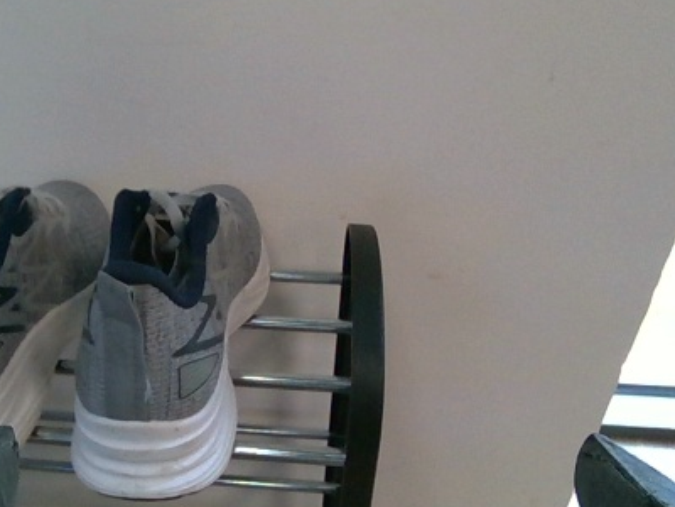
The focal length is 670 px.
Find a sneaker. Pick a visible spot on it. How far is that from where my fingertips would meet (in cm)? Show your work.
Where the fingertips would meet: at (295, 451), depth ≈ 10.0 cm
Sneaker: at (120, 453), depth ≈ 32.7 cm
Forward = object depth − fingertip depth = 32.7 − 10.0 = 22.7 cm
Right of the fingertips ≈ -6.7 cm
Down from the fingertips ≈ 5.2 cm
Distance = √(forward² + right² + down²) = √(22.7² + (-6.7)² + 5.2²) = 24.2 cm
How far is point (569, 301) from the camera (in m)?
0.573
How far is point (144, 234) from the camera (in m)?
0.349
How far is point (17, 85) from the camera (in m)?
0.520
